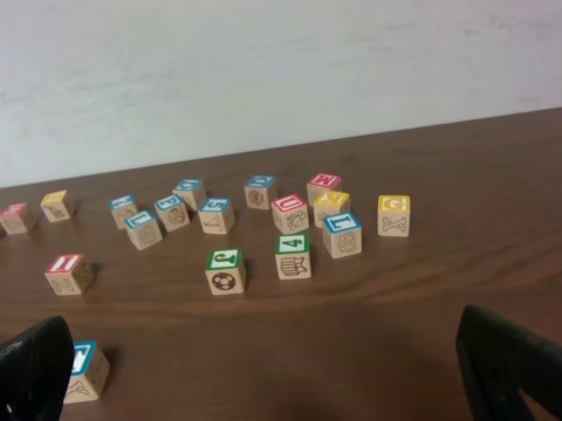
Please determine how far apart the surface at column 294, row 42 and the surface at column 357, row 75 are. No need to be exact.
About 11 centimetres, straight-line.
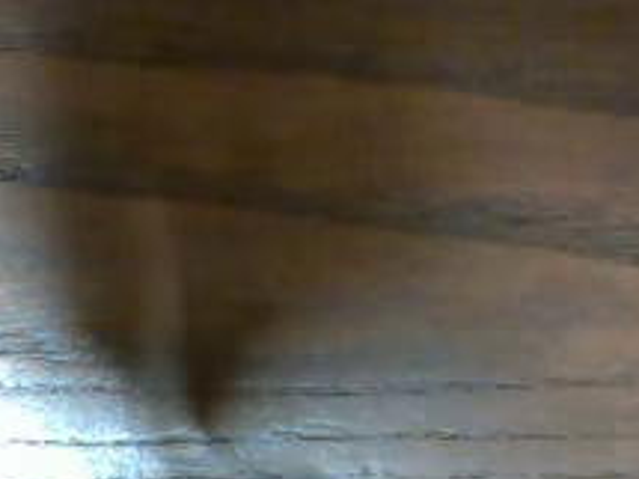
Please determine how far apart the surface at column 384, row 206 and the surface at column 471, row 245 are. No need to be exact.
About 1 centimetre, straight-line.
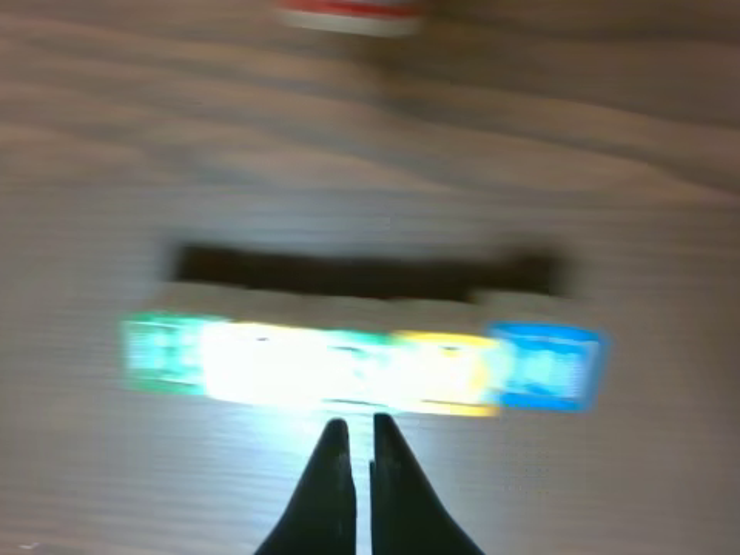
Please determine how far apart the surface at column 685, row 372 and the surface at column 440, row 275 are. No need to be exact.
About 11 centimetres, straight-line.
